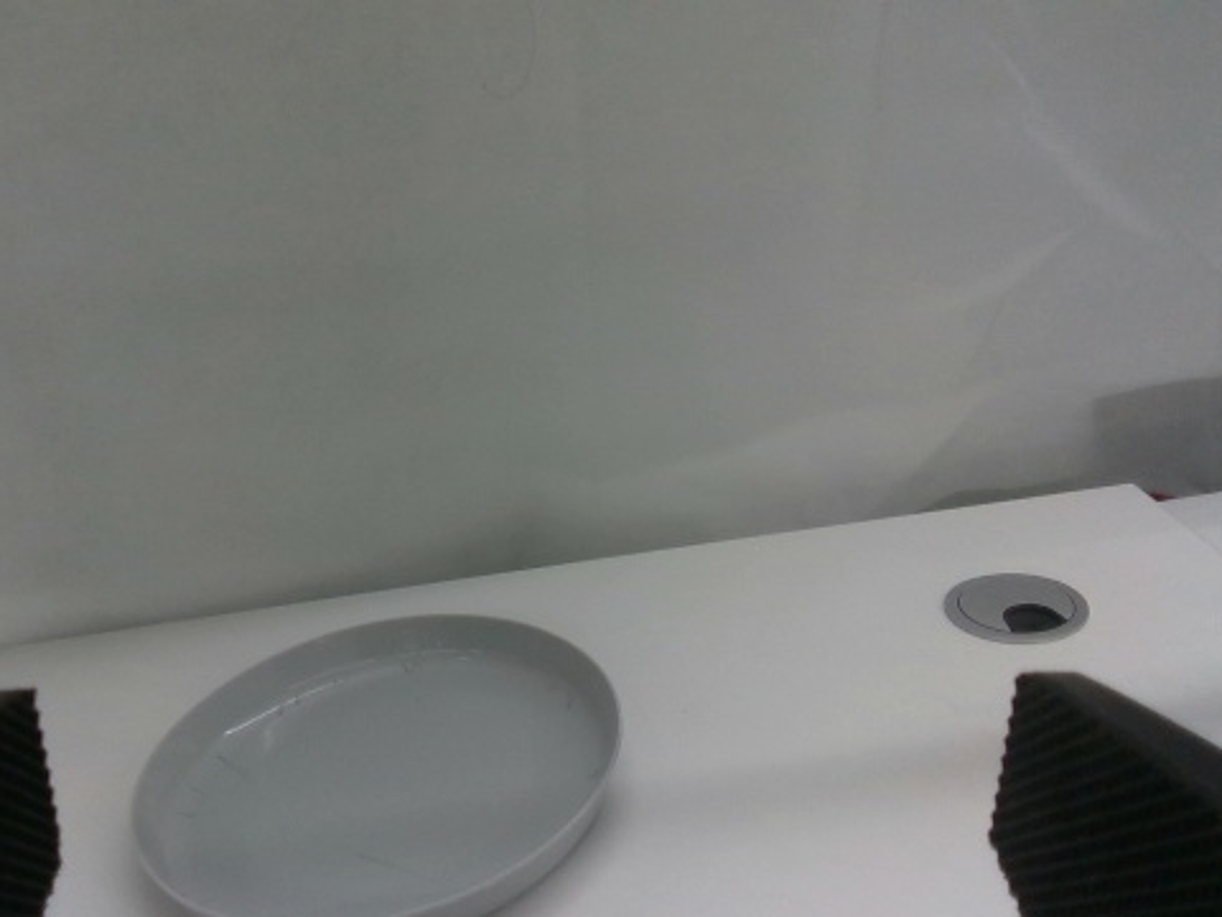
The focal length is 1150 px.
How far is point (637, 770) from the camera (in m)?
0.434
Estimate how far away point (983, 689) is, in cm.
45.7
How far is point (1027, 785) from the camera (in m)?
0.115
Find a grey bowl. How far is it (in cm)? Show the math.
Location: (388, 767)
Edge pixels: (146, 766), (614, 766)
Apparent span = 614 - 146 = 468 px
Actual span ≈ 18.4 cm
Depth = focal length * actual span / apparent span = 1150 * 18.4 / 468 = 45.2 cm
